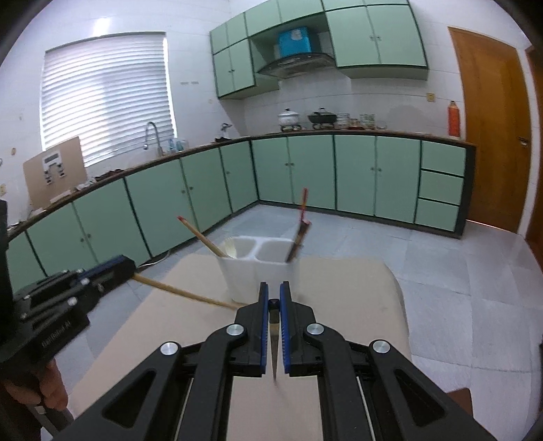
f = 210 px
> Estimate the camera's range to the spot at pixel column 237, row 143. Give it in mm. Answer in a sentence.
The spot at pixel column 237, row 143 sits 2067 mm from the camera.
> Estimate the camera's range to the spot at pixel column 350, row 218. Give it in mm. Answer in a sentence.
The spot at pixel column 350, row 218 sits 1842 mm from the camera.
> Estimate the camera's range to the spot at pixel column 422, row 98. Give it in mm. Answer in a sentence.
The spot at pixel column 422, row 98 sits 1385 mm from the camera.
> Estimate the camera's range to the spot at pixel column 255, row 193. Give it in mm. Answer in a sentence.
The spot at pixel column 255, row 193 sits 2403 mm from the camera.
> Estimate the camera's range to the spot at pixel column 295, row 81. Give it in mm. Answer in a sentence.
The spot at pixel column 295, row 81 sits 2112 mm from the camera.
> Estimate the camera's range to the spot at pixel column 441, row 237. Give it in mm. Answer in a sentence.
The spot at pixel column 441, row 237 sits 1338 mm from the camera.
